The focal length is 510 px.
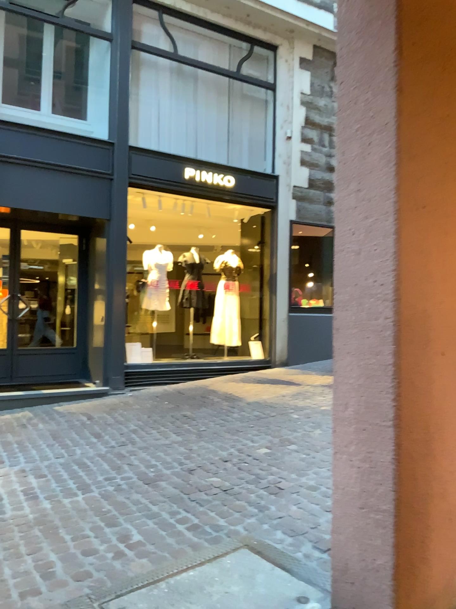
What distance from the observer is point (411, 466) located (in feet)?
5.73

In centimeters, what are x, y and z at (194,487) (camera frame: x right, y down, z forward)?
(-20, 120, 321)

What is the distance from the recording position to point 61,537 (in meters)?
2.62

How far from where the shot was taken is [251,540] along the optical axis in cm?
250

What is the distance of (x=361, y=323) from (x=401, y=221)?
1.26ft

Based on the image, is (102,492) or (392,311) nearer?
(392,311)

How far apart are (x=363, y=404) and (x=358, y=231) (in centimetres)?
62

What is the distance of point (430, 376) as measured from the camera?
1744 mm

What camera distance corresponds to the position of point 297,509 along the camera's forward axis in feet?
9.22

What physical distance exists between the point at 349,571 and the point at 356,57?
1869mm

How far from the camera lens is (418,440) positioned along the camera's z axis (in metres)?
1.75

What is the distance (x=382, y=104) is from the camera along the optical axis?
1793mm

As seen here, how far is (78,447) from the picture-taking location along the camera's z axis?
4258 millimetres

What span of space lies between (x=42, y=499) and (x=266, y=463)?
1481mm

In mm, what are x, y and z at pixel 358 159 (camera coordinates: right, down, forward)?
(483, -507, 1868)

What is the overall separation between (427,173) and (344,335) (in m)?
0.64

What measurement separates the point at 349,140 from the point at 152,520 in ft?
7.12

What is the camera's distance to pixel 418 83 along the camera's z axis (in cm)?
181

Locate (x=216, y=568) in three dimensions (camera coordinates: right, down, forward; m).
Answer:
(-0.05, 1.20, 2.26)
